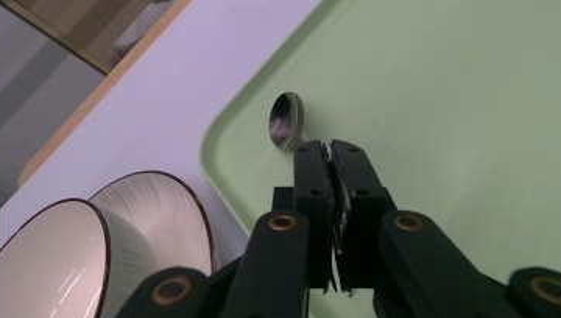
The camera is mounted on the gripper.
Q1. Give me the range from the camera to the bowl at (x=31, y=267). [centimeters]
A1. Around 20.5 centimeters

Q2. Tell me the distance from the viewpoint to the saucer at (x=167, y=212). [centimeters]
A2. Around 23.8 centimeters

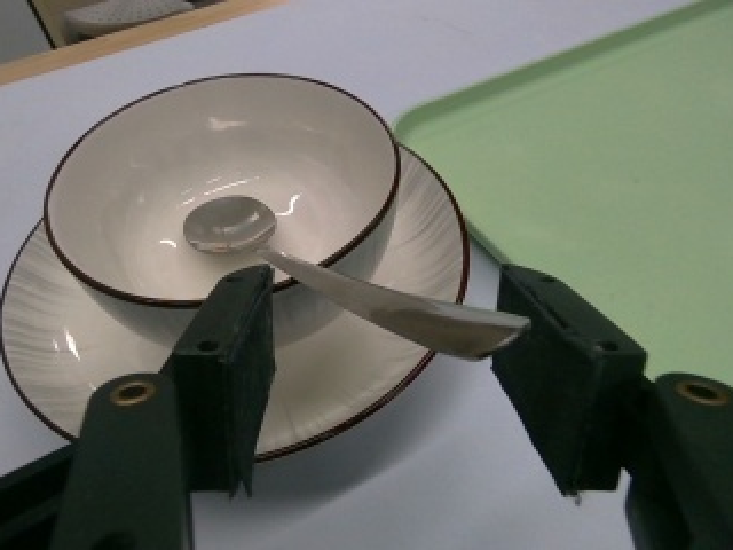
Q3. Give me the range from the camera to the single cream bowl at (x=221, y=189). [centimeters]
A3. Around 20.1 centimeters

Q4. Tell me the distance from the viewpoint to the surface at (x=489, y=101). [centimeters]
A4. Around 30.8 centimeters

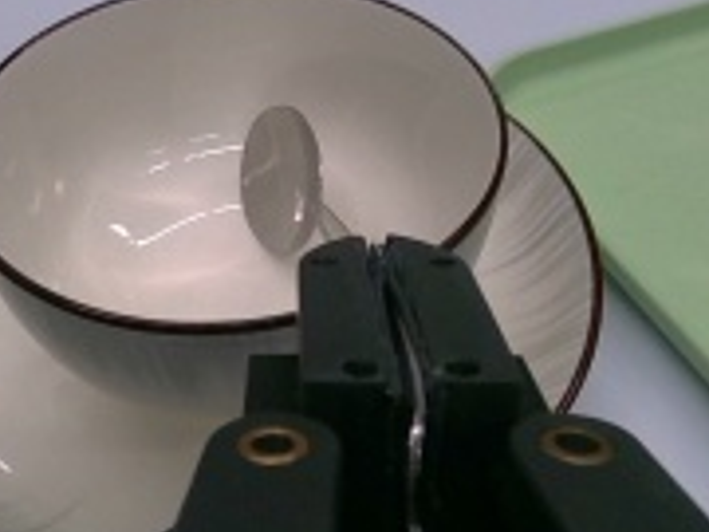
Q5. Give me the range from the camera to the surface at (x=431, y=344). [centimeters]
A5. Around 8.7 centimeters

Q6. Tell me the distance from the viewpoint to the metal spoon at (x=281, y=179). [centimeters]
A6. Around 20.9 centimeters

